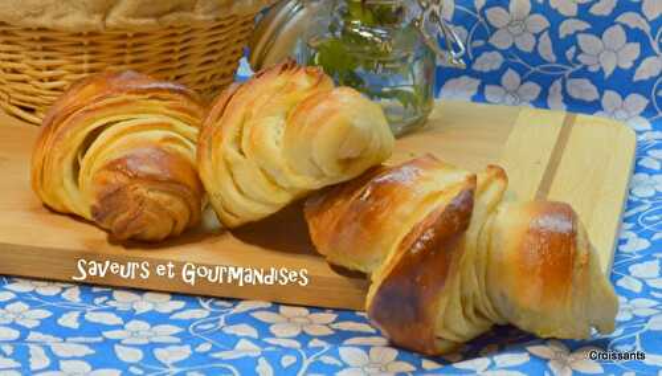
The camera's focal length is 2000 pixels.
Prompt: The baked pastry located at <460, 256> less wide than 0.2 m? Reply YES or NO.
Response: YES.

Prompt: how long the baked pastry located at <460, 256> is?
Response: 0.125 m.

